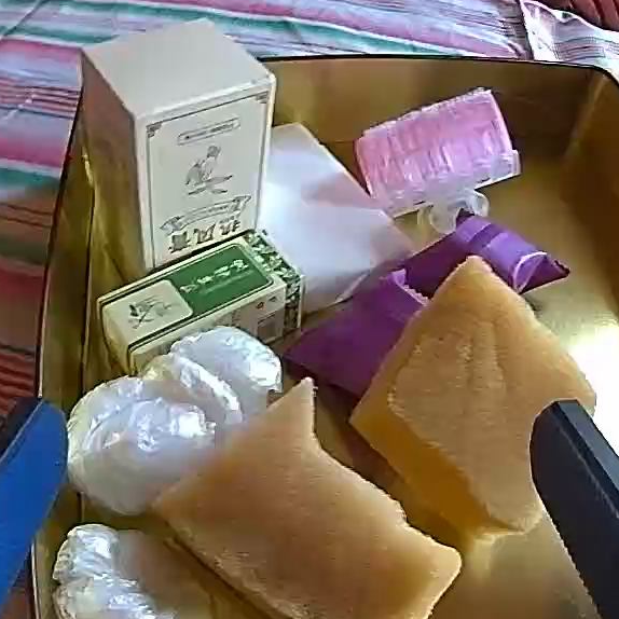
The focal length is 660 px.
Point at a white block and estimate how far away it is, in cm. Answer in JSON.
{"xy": [324, 208], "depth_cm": 28.7}
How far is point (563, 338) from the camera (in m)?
0.268
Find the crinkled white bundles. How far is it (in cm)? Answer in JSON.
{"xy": [172, 424], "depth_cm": 18.2}
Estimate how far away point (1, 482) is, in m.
0.086
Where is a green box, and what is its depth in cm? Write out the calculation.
Position in the image: (204, 301)
Edge pixels: (98, 325), (299, 277)
Apparent size = √((299 − 98)² + (325 − 277)²) = 207 px
Real size ≈ 7.3 cm
Depth = focal length × real size / apparent size = 660 × 7.3 / 207 = 23.3 cm
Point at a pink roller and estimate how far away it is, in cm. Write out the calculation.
Position in the image: (435, 155)
Edge pixels: (370, 195), (510, 139)
Apparent size = √((510 − 370)² + (195 − 139)²) = 151 px
Real size ≈ 6.5 cm
Depth = focal length × real size / apparent size = 660 × 6.5 / 151 = 28.4 cm
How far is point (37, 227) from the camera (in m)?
0.292
